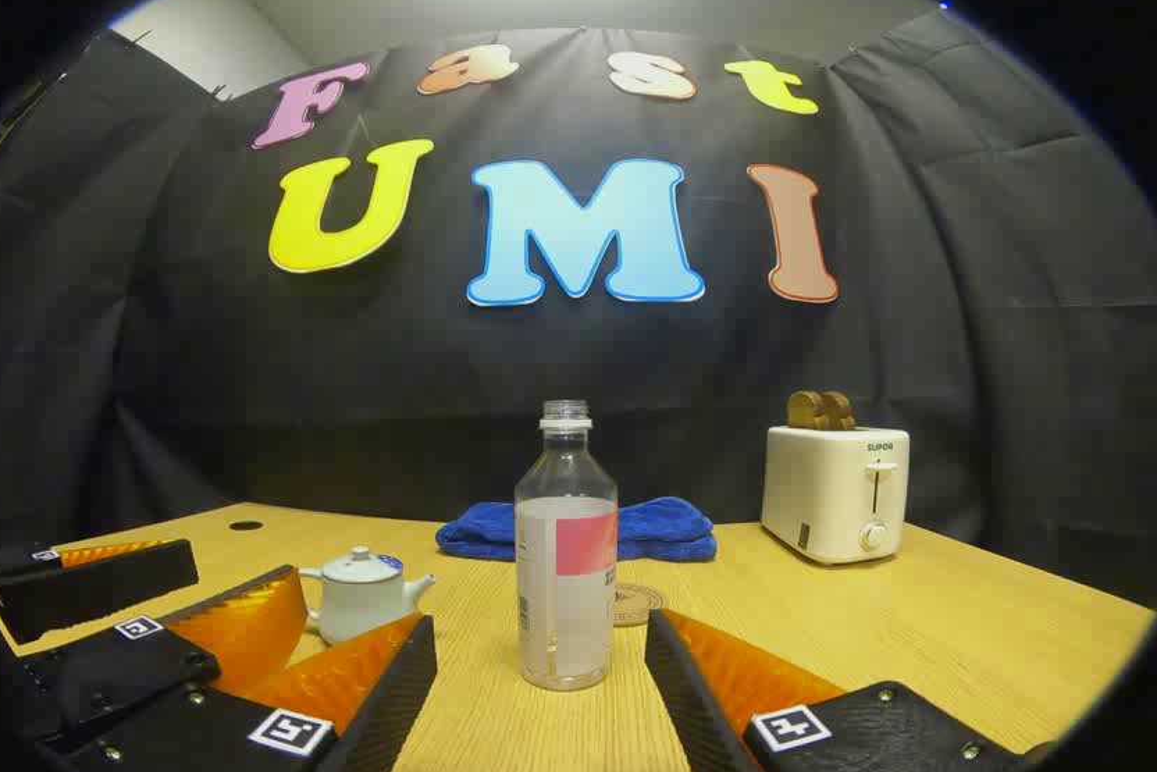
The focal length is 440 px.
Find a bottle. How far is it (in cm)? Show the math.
Pixel: (563, 511)
Opposite edges: (516, 545), (615, 545)
Apparent size = 615 - 516 = 99 px
Real size ≈ 5.2 cm
Depth = focal length · real size / apparent size = 440 · 5.2 / 99 = 23.1 cm
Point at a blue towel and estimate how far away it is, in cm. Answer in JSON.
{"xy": [662, 527], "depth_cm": 50.7}
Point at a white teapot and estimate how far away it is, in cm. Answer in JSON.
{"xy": [371, 597], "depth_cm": 25.5}
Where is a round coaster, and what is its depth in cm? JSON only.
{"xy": [637, 597], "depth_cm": 36.5}
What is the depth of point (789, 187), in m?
0.583
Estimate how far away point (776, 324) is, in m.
0.593
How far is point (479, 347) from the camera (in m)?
0.612
